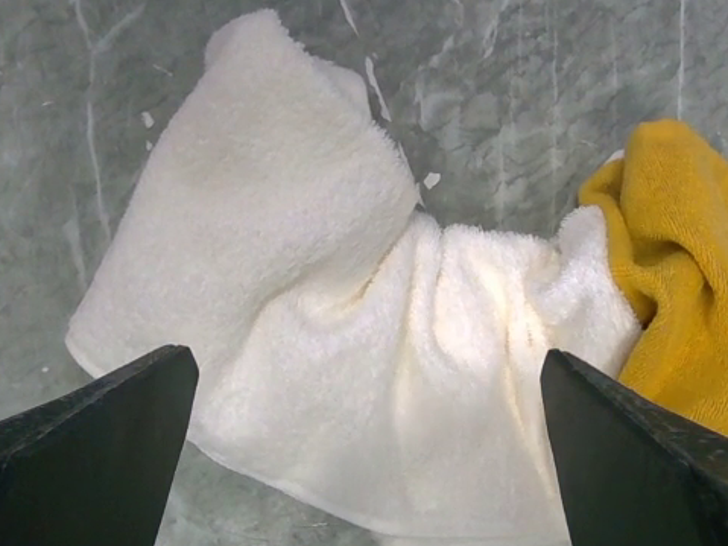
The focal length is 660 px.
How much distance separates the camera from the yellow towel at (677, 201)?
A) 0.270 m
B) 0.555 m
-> A
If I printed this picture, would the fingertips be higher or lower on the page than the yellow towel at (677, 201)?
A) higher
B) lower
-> B
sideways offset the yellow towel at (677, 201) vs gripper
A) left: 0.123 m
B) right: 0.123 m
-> B
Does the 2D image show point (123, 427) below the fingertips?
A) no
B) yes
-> B
